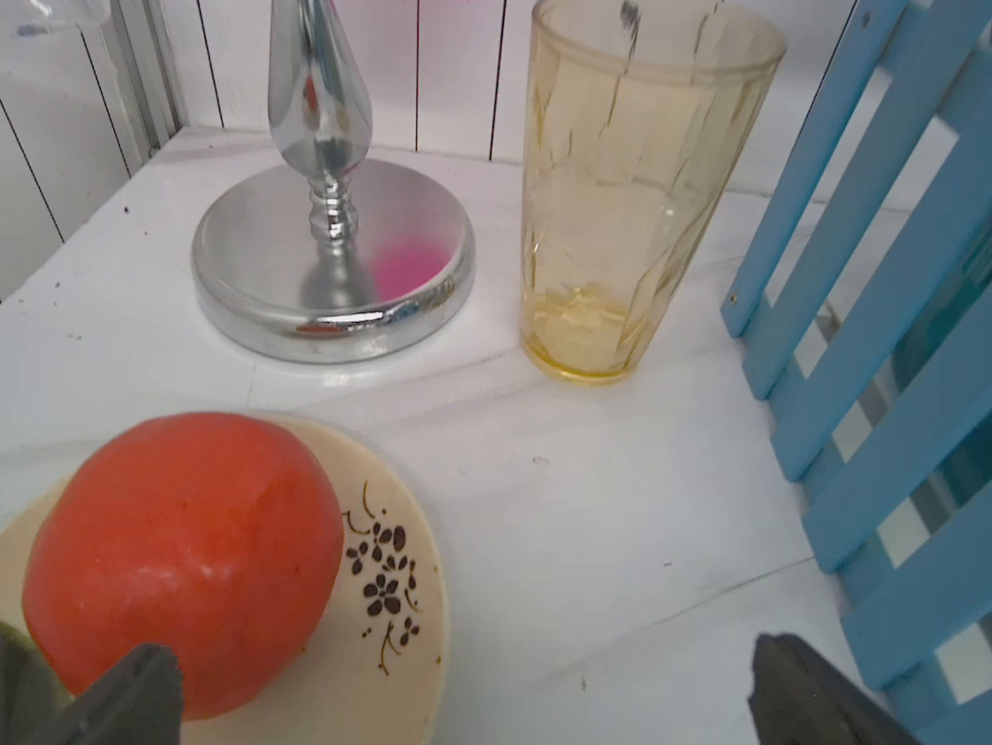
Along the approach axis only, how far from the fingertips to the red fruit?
1.6 in
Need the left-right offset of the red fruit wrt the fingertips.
left 2.3 in
